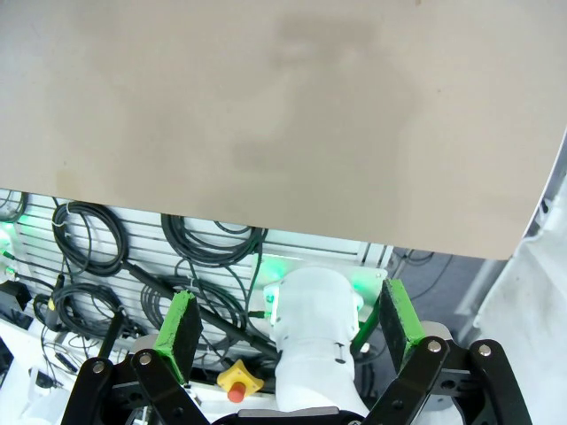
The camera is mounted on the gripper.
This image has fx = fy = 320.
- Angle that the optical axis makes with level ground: 60 degrees
